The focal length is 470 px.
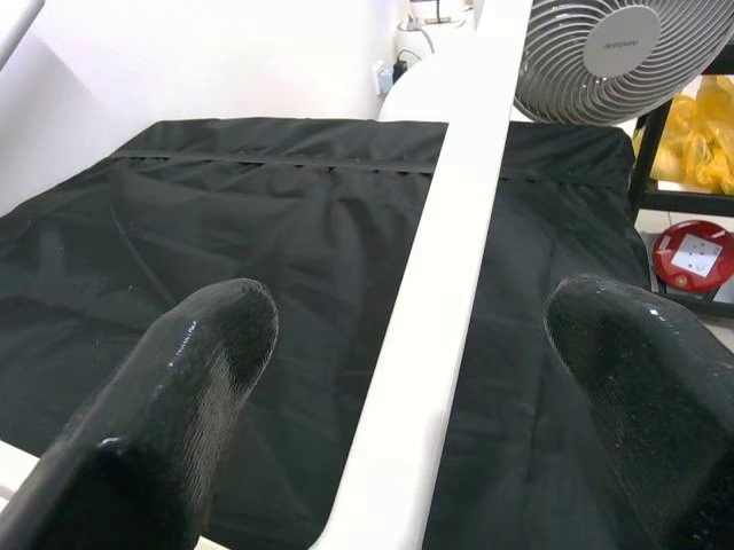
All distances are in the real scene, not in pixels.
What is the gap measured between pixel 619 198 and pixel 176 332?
441mm

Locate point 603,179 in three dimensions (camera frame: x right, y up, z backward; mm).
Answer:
(224, 89, -446)

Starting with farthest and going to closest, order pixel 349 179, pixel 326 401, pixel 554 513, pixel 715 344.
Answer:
pixel 349 179 > pixel 326 401 > pixel 554 513 > pixel 715 344

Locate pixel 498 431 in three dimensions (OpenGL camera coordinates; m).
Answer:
(0.065, -0.084, -0.239)

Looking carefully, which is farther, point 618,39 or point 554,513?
point 618,39

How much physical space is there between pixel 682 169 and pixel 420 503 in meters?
1.02

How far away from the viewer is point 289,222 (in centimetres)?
40.8

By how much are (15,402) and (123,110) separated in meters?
0.44

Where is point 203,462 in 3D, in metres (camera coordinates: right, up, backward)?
(-0.025, -0.028, -0.067)

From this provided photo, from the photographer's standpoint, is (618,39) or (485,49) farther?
(618,39)

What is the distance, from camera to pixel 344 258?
363mm

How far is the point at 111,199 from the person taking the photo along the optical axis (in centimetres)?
47.7

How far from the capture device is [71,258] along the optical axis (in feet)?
1.32

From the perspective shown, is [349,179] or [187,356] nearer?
[187,356]

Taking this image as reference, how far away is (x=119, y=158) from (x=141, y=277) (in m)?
0.28

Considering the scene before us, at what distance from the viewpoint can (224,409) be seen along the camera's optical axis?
0.250 feet

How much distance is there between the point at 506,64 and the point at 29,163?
51.2 cm

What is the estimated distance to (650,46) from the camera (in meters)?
0.47

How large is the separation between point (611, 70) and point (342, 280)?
0.39 m

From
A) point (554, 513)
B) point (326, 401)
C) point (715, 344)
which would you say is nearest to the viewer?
point (715, 344)

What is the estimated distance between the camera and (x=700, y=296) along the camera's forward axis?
1052 millimetres

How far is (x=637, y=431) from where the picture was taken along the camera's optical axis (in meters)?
0.07

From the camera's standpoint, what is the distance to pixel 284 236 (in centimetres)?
39.3
